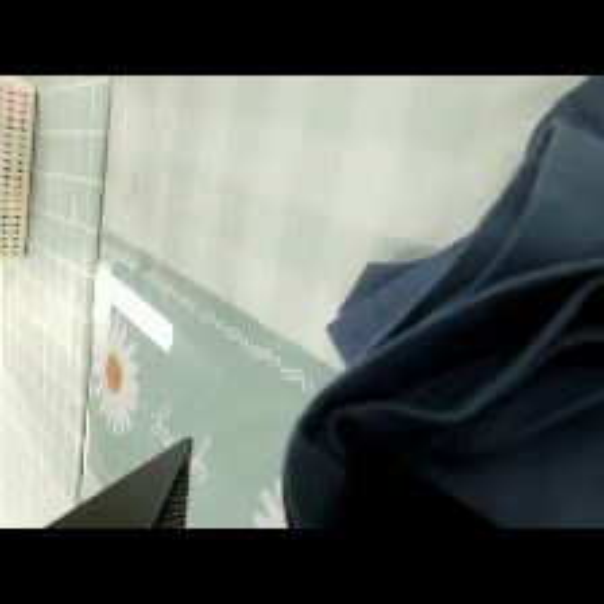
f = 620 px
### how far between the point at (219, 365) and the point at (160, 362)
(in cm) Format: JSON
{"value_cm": 10.5}

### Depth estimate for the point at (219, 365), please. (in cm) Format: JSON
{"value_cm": 45.0}

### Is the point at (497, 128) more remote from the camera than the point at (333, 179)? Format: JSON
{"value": false}

